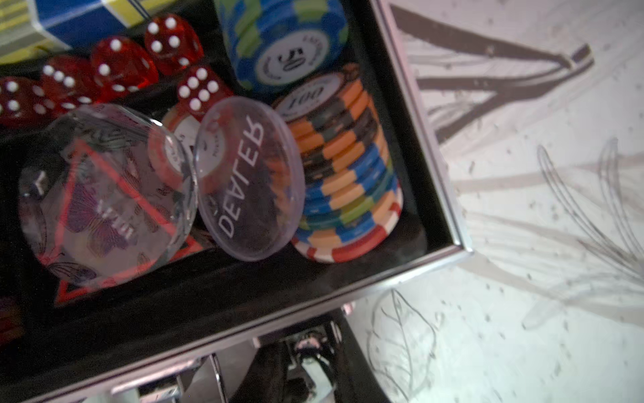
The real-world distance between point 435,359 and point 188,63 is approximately fifteen centimetres.
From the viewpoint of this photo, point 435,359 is nine centimetres away.
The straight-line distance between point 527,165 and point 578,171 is two centimetres.
